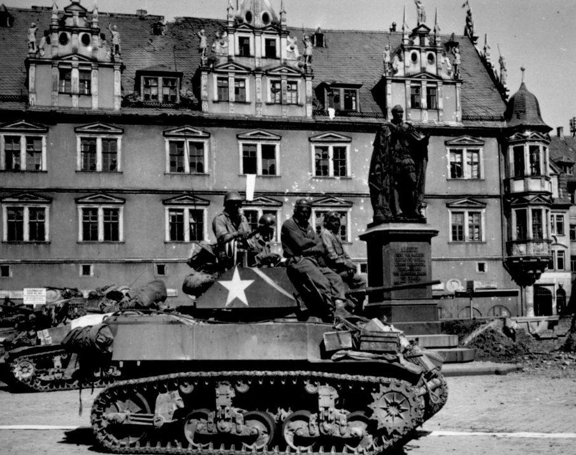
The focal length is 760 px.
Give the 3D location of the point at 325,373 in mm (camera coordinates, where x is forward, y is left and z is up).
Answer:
(8970, -449, -1724)

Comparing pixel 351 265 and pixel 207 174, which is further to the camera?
pixel 207 174

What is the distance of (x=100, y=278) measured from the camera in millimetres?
35977

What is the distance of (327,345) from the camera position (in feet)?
29.5

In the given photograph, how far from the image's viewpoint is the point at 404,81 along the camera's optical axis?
130ft

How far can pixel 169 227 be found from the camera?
121ft

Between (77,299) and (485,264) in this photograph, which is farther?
(485,264)

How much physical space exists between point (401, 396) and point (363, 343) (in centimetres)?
79

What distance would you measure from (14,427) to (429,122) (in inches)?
1252

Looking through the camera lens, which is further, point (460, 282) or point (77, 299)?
point (460, 282)

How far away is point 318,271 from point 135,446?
3.20m

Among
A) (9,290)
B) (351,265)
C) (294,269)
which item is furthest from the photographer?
(9,290)

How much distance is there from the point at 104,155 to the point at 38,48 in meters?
5.80

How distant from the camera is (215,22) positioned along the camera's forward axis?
42.3 m

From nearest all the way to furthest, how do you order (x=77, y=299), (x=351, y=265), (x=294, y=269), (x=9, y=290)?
(x=294, y=269)
(x=351, y=265)
(x=77, y=299)
(x=9, y=290)

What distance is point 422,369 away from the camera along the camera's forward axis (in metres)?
9.02

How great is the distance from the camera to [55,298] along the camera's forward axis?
23067 mm

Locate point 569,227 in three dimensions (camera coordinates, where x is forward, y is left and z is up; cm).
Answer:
(5818, -2170, 2)

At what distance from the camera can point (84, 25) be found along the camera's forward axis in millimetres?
36149

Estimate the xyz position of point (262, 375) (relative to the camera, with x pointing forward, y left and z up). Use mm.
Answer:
(9040, 307, -1767)

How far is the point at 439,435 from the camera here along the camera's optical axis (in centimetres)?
996

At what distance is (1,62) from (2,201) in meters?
7.24

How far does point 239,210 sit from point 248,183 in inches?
58.1
